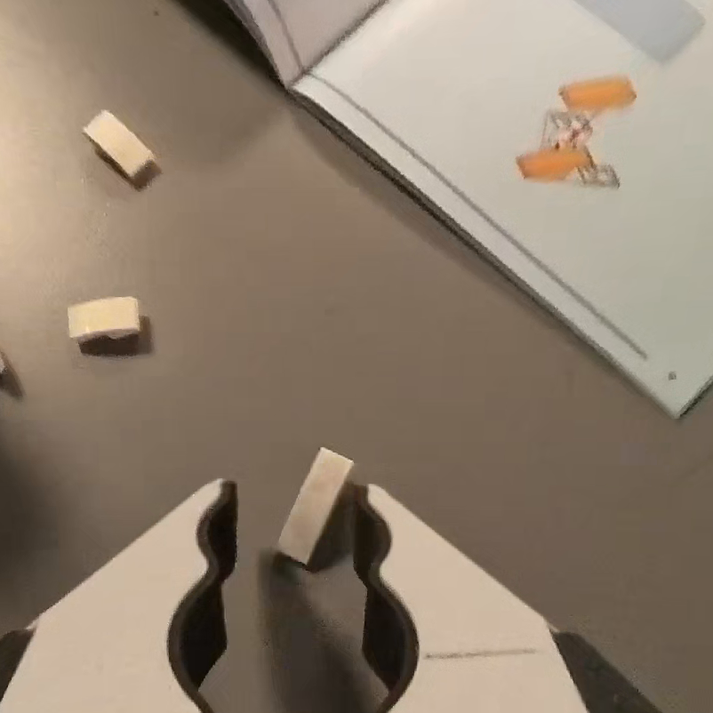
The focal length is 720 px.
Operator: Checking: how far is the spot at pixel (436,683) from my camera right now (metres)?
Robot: 0.080
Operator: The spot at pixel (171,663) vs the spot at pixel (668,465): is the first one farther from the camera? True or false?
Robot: False.
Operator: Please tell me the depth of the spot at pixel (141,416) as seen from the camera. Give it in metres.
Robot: 0.169
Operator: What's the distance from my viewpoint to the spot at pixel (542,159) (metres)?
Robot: 0.201
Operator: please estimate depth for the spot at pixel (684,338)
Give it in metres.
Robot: 0.183
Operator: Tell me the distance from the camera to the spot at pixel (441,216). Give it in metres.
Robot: 0.194
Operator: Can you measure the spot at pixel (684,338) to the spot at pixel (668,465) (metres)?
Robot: 0.031
